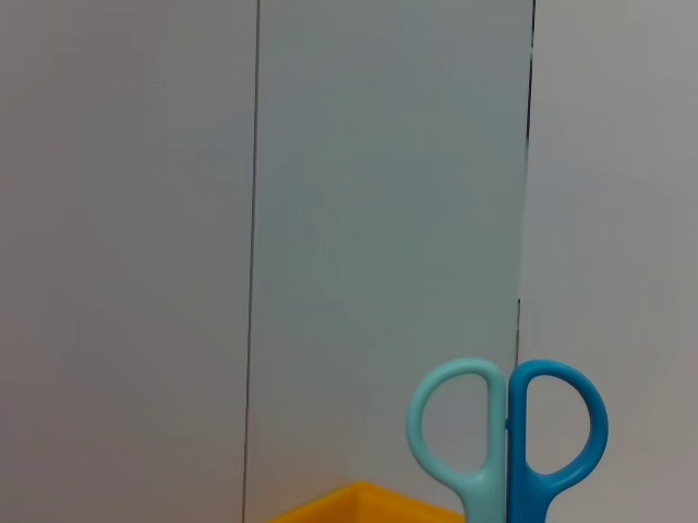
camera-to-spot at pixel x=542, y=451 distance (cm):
71
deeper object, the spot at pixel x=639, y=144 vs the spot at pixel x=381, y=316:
spot at pixel x=639, y=144
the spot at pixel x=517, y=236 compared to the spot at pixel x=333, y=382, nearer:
spot at pixel x=333, y=382
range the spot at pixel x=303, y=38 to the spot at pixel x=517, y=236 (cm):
38
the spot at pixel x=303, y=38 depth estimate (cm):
42
